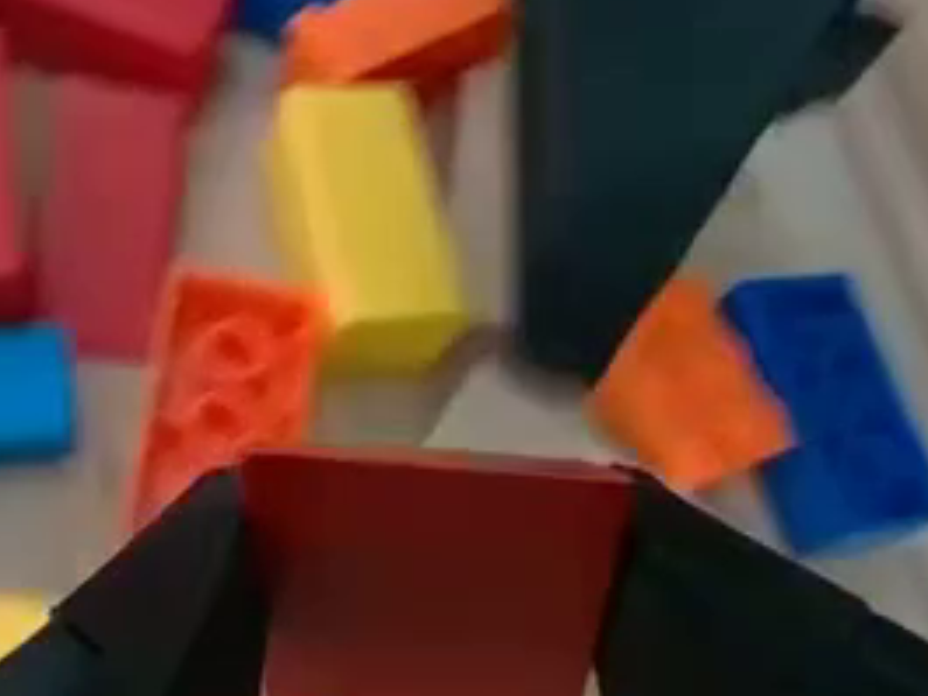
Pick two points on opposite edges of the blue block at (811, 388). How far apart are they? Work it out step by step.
Actual size ≈ 6.6 cm
Edge pixels: (765, 280), (878, 544)
Size in the image = sqrt((878 - 765)^2 + (544 - 280)^2) = 287 px
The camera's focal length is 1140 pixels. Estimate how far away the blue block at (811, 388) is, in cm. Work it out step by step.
Depth = focal length * actual size / size in the image = 1140 * 6.6 / 287 = 26.2 cm
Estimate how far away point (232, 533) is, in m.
0.090
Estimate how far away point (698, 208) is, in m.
0.109
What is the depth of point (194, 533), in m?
0.090
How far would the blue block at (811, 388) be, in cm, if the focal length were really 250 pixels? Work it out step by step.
Depth = focal length * actual size / size in the image = 250 * 6.6 / 287 = 5.7 cm
